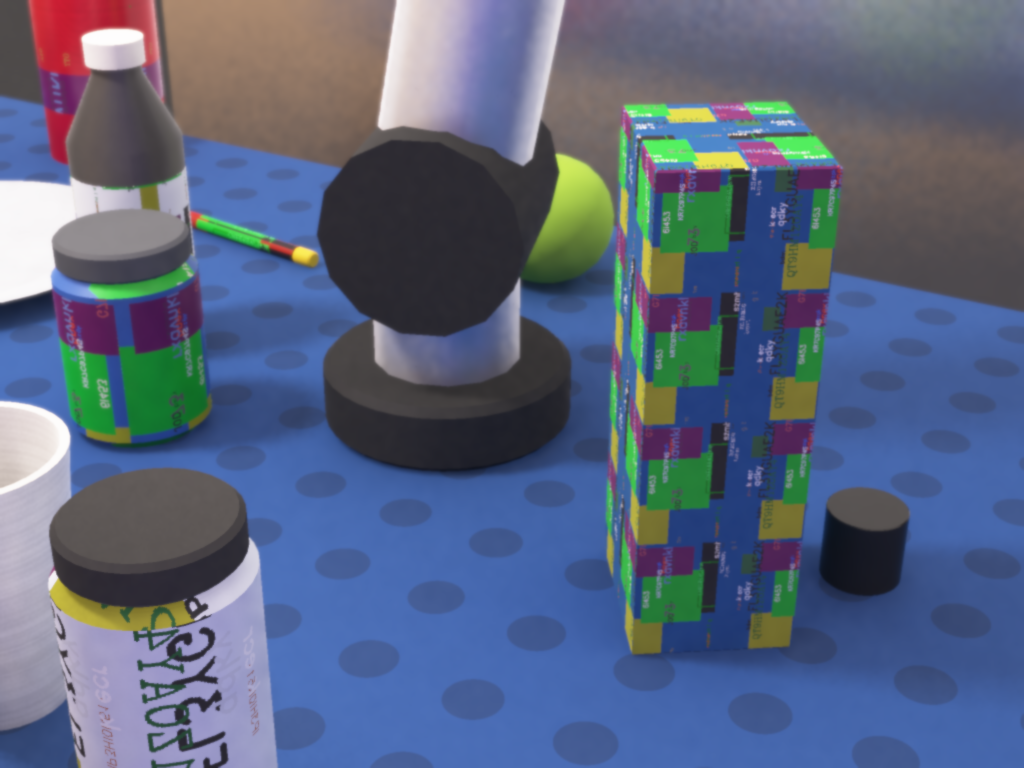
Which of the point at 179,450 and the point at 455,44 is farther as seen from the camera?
the point at 179,450

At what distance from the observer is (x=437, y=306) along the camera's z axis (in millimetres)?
690

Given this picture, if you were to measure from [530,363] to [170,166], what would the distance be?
21.7 cm

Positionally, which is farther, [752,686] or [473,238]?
[473,238]

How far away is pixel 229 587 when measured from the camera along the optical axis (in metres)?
0.44

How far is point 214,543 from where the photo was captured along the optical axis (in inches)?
17.12

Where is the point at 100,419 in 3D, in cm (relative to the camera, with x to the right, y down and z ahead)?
(-20.0, 1.7, 73.0)

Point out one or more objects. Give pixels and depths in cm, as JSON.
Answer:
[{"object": "box", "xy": [715, 369], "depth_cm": 54.0}]

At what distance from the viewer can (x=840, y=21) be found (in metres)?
1.18

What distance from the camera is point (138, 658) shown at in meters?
0.43

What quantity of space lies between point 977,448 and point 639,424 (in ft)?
0.86

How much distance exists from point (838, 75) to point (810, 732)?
75.7 centimetres

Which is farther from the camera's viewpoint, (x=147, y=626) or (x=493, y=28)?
(x=493, y=28)

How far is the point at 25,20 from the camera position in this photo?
4602 millimetres

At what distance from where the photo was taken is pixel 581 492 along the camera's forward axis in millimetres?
706

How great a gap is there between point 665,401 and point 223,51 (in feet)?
3.57

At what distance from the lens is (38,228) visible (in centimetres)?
99.2

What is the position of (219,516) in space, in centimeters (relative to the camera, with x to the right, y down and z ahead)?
(-8.7, 3.9, 44.7)
